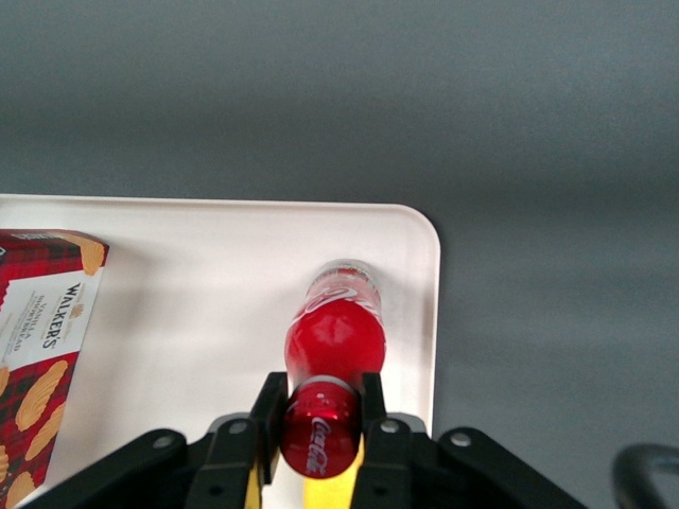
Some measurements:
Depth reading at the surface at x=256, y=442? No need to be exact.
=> about 11cm
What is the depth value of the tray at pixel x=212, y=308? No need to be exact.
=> about 31cm
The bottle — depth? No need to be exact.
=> about 16cm
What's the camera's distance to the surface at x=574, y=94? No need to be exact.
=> about 30cm
